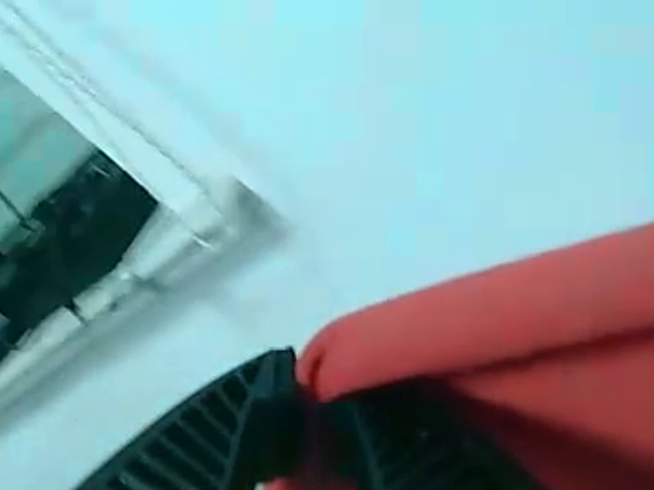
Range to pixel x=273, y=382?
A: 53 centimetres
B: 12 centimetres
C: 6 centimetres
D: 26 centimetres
B: 12 centimetres
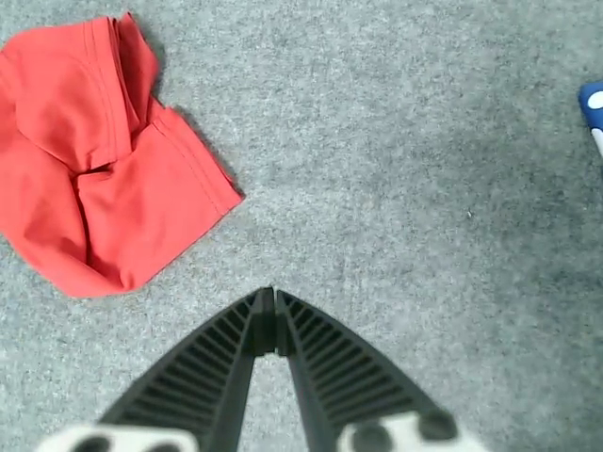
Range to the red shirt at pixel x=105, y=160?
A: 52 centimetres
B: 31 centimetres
B: 31 centimetres
